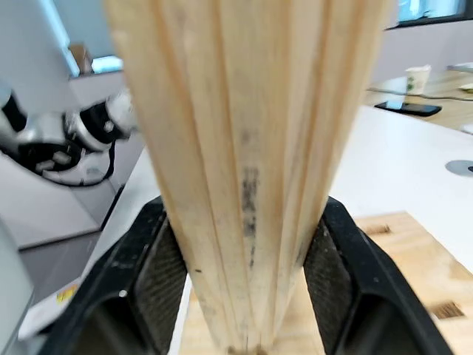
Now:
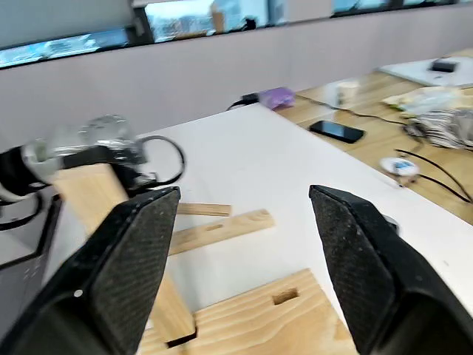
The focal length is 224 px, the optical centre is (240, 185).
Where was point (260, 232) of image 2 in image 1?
hidden
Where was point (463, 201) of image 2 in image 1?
out of view
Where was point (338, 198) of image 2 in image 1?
on the gripper
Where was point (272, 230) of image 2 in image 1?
hidden
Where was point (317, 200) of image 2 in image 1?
on the gripper
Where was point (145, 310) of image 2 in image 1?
on the gripper
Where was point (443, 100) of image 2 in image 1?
out of view
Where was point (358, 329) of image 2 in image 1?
on the gripper
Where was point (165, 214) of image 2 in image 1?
on the gripper
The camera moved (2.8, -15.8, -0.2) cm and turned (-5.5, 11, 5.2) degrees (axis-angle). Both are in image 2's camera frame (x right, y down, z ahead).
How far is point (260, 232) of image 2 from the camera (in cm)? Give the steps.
Match in image 1: hidden, so can't triangulate
Depth by eye ≈ 42.6 cm
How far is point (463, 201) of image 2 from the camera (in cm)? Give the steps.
Match in image 1: out of view, so can't triangulate
Depth by eye ≈ 43.3 cm
